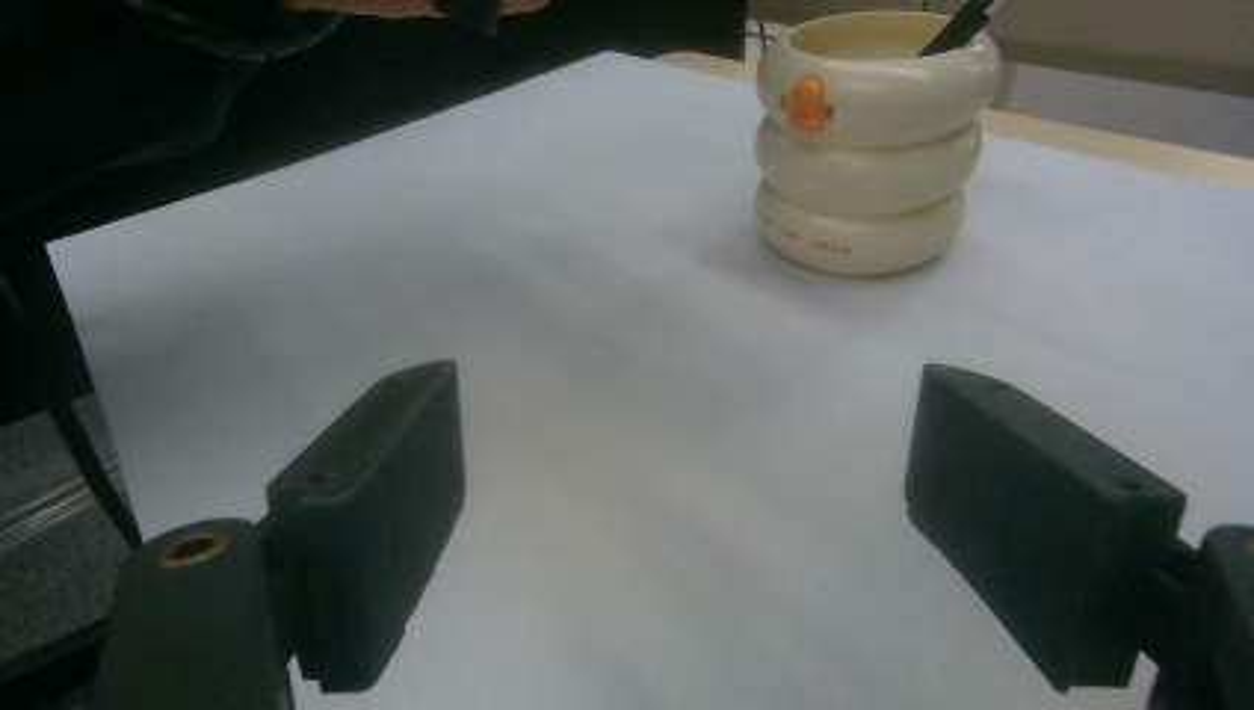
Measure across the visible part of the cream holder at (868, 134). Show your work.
Physical size: about 9.6 cm
Edge pixels: (758, 143), (980, 143)
Size in pixels = 980 - 758 = 222 px
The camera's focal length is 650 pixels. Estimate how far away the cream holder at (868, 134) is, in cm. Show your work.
Distance from the camera = focal length * physical size / size in pixels = 650 * 9.6 / 222 = 28.1 cm
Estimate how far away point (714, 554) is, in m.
0.206
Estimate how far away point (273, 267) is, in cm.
37.7
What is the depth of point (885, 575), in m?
0.194
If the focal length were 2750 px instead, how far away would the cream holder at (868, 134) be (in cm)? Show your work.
Distance from the camera = focal length * physical size / size in pixels = 2750 * 9.6 / 222 = 118.9 cm
